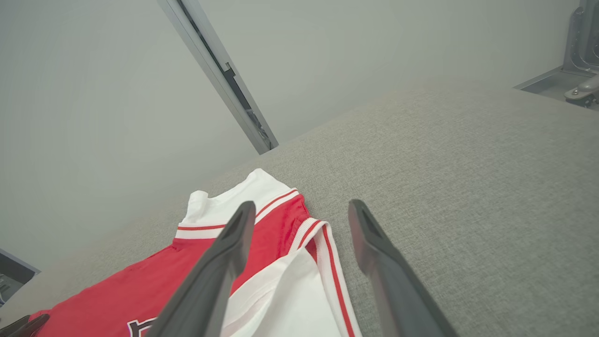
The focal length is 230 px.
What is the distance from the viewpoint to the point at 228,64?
59.5cm

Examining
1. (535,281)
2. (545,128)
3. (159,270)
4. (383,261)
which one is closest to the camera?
(383,261)

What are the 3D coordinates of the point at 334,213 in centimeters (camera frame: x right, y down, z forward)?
(3.2, 4.1, 21.1)

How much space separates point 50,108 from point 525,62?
1.343 metres

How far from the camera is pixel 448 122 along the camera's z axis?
9.96 inches

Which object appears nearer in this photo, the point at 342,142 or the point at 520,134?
the point at 520,134

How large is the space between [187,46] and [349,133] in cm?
47.5

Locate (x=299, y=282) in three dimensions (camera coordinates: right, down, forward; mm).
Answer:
(0, 79, 161)

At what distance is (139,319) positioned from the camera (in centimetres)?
21.0

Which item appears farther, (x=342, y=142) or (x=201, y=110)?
(x=201, y=110)

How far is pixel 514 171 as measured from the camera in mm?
173

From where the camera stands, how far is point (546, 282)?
0.113 meters

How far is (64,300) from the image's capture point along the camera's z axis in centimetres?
30.1

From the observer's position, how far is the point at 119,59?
21.31 inches

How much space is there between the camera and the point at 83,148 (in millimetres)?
625

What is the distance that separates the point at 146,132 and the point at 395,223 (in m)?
0.689

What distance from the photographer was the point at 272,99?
650 millimetres

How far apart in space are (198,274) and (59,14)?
0.748m

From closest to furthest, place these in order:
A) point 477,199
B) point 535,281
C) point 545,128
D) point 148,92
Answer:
point 535,281
point 477,199
point 545,128
point 148,92

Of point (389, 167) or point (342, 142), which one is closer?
point (389, 167)

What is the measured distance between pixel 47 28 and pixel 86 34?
0.086m

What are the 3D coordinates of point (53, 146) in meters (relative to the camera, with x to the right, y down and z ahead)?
(-0.676, -0.060, 0.609)

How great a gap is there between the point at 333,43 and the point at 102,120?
64.2cm
